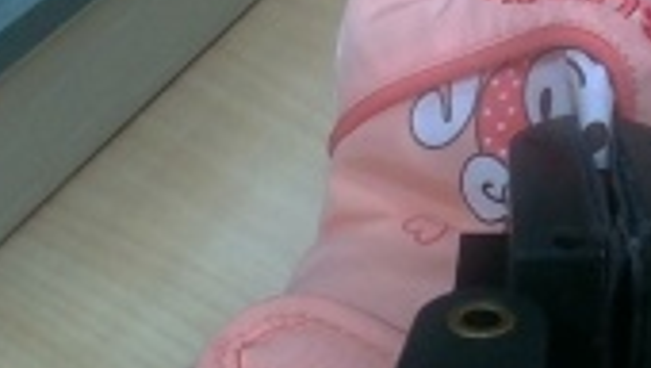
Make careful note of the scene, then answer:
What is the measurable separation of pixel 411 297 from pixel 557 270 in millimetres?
45

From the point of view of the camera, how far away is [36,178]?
1.135 ft

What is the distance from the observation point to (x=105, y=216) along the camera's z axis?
354 millimetres

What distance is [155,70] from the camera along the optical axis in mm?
373

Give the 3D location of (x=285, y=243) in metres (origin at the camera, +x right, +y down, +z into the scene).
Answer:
(-0.014, 0.023, 0.337)

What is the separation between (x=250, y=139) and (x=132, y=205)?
5.3cm

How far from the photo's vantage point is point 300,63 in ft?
1.279

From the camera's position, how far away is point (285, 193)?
1.148 ft

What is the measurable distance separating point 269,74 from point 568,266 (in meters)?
0.322

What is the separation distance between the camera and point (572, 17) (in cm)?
11.8

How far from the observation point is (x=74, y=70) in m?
0.330

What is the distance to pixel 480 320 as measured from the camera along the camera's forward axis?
0.072 meters

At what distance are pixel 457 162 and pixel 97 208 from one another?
0.254 meters

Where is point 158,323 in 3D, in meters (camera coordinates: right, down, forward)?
(-0.058, 0.051, 0.324)

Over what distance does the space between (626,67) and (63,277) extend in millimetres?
271

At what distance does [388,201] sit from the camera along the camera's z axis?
13.7 centimetres

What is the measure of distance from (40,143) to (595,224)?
0.290m

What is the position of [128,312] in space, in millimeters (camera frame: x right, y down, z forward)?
(-69, 47, 329)
